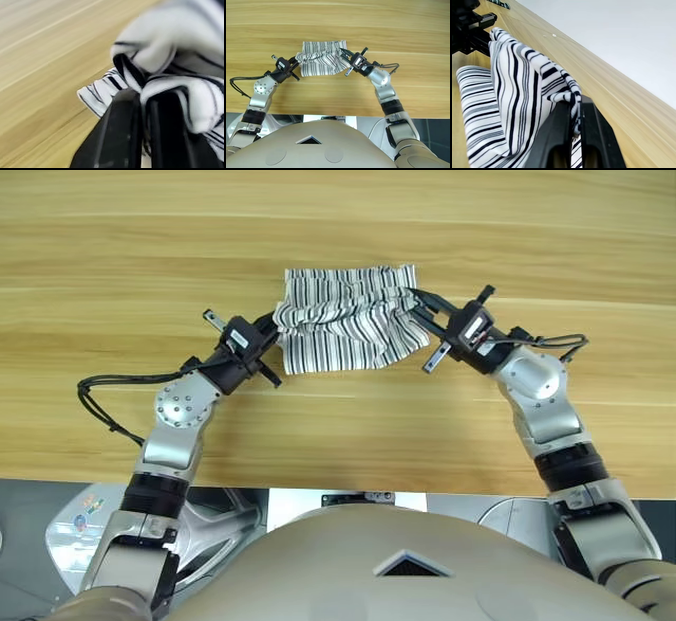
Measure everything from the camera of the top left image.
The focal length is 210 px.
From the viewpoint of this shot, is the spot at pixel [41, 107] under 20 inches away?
yes

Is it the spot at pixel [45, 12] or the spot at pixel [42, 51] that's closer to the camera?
spot at pixel [42, 51]

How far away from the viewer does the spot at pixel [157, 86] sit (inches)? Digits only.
2.8

